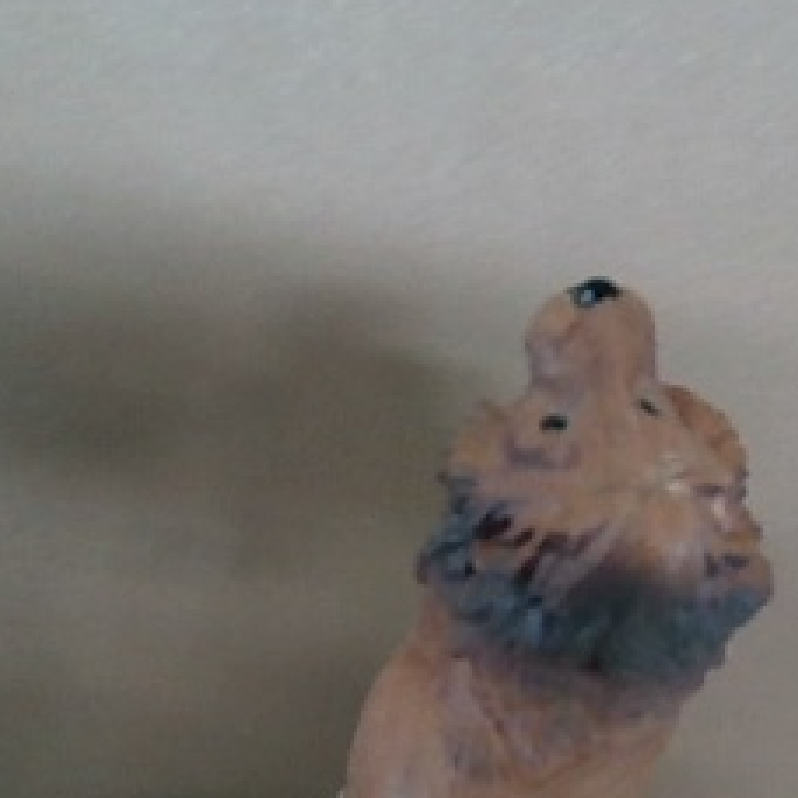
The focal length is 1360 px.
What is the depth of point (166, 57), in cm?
19.4
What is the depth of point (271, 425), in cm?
21.0
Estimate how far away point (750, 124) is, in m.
0.208
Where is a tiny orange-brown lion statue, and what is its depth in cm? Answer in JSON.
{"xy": [593, 572], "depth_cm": 11.5}
